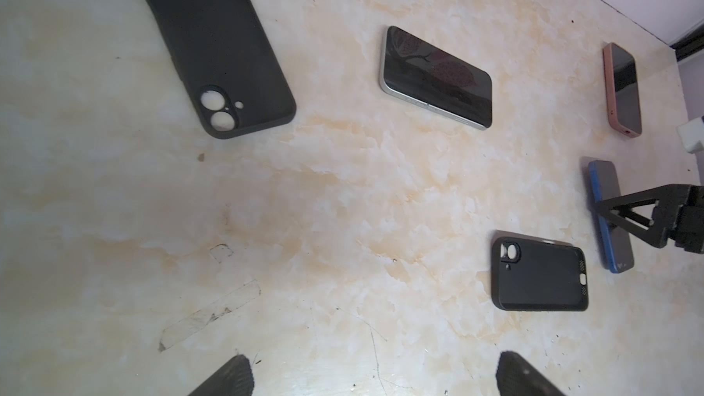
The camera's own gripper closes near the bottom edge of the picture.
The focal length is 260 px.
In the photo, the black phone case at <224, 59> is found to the left of the gripper.
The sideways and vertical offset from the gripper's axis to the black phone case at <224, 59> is 4.6 inches left and 4.1 inches up.
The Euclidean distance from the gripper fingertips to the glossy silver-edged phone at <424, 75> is 11.0 inches.
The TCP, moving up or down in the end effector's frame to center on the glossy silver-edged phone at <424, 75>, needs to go 3.7 inches up.
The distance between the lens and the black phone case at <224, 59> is 8.3 inches.
